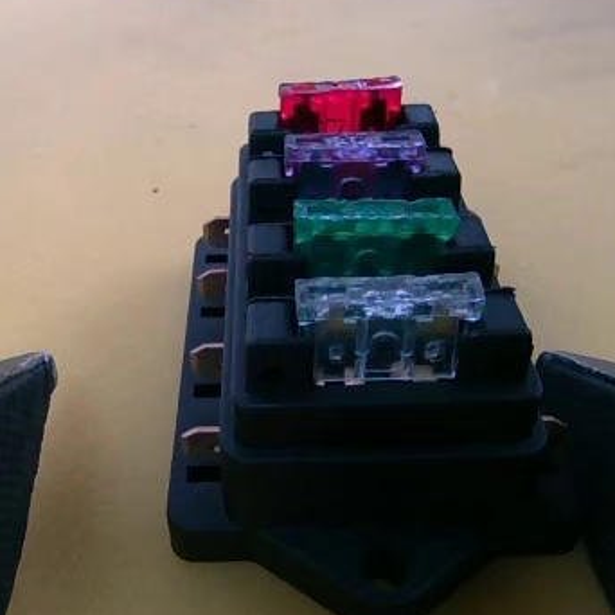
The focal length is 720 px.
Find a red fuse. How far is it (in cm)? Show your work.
Position in the image: (369, 103)
Opposite edges: (282, 110), (402, 102)
Apparent size = sqrt((402 - 282)^2 + (110 - 102)^2) = 120 px
Physical size: about 2.2 cm
Depth = focal length * physical size / apparent size = 720 * 2.2 / 120 = 13.2 cm
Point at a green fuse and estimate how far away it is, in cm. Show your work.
Position in the image: (346, 238)
Opposite edges: (295, 238), (452, 236)
Apparent size = sqrt((452 - 295)^2 + (238 - 236)^2) = 157 px
Physical size: about 2.2 cm
Depth = focal length * physical size / apparent size = 720 * 2.2 / 157 = 10.1 cm
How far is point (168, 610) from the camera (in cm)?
9.3
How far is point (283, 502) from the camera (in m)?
0.087
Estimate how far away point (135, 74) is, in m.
0.228
